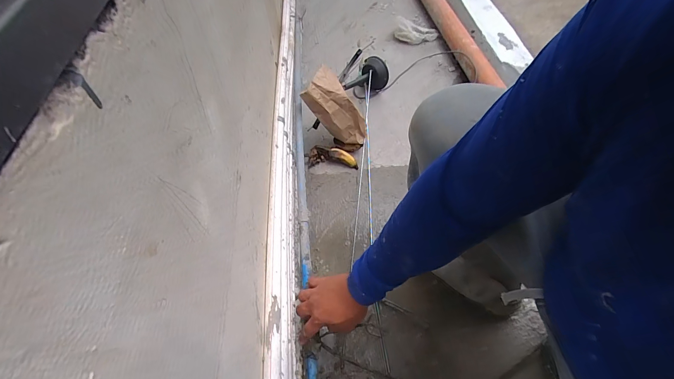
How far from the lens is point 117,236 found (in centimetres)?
17.3

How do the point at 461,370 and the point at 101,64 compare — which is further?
the point at 461,370

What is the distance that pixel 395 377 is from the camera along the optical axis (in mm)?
656

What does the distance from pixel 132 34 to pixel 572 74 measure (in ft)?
0.976

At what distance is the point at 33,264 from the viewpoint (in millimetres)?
121

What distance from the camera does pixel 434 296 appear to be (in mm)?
738

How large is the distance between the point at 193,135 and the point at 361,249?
0.604 metres

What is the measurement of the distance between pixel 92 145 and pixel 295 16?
3.624 feet

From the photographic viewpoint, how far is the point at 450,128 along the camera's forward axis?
44.9 centimetres

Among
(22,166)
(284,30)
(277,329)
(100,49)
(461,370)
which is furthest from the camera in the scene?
(284,30)

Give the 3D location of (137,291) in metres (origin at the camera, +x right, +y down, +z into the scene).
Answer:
(-0.120, 0.061, 0.188)

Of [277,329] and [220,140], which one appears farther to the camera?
[277,329]

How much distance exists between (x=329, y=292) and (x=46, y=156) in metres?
0.475

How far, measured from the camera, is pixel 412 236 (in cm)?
42.5

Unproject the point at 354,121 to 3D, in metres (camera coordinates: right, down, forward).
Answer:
(0.051, -0.204, 0.933)

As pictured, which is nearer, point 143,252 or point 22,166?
point 22,166

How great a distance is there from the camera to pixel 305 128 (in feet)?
3.433

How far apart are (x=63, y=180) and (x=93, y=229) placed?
2.9 cm

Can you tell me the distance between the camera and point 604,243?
0.232 meters

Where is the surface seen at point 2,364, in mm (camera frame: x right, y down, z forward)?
(-116, 60, 108)

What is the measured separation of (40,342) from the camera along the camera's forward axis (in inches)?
4.86

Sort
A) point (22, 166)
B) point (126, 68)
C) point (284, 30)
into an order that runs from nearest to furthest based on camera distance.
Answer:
point (22, 166), point (126, 68), point (284, 30)

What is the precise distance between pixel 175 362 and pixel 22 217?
161 millimetres
